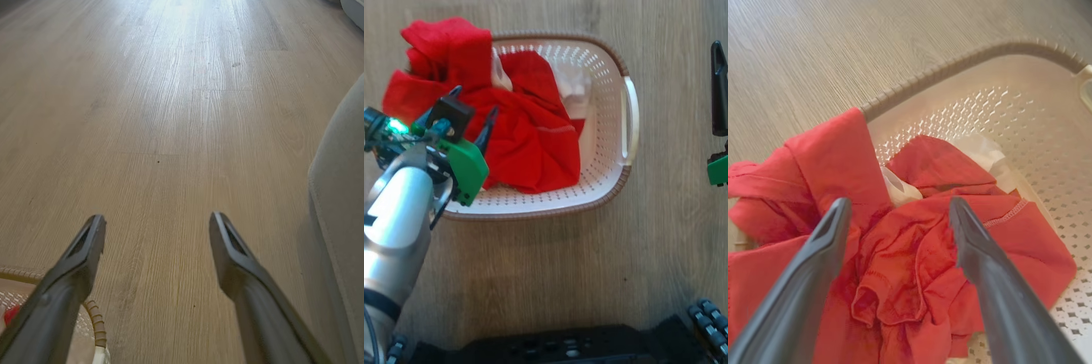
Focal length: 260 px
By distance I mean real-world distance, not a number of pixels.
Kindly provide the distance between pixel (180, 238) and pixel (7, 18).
roughly 174.1cm
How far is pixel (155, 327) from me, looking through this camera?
roughly 37.5cm
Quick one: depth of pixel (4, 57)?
roughly 103.1cm
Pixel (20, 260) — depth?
roughly 43.6cm
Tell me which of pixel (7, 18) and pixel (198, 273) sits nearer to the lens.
pixel (198, 273)
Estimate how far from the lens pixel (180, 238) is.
roughly 47.0cm
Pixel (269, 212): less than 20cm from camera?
no
